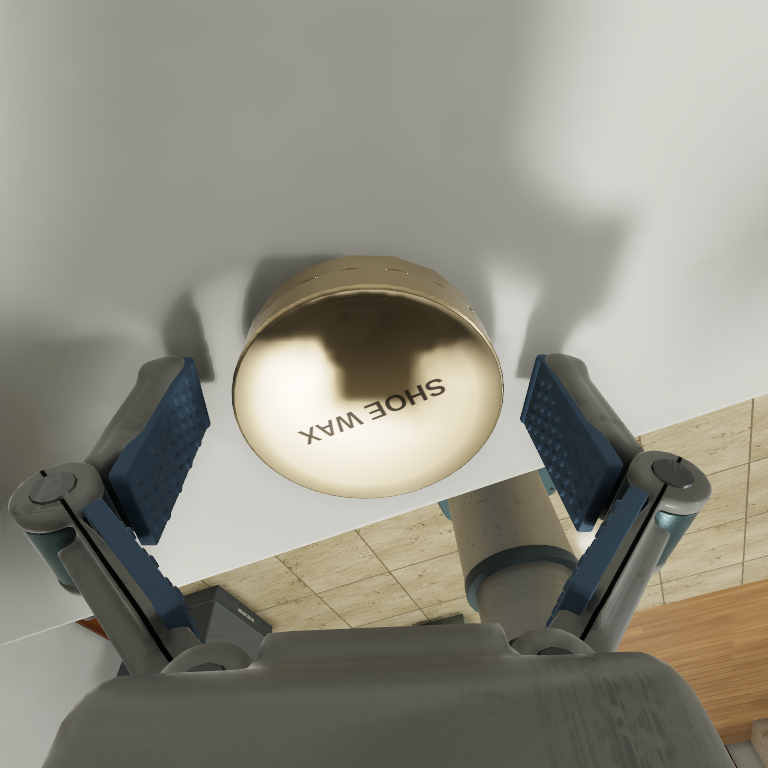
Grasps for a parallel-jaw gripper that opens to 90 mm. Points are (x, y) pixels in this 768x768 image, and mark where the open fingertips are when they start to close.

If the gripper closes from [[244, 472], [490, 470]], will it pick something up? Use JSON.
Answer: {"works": false, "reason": "slips"}

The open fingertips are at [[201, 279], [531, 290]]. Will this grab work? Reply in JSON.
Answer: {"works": false, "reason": "slips"}

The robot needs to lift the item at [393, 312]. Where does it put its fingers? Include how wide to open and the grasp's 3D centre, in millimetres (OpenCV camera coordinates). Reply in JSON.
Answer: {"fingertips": [[218, 380], [509, 369]], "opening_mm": 90, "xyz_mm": [-6, -3, 141]}

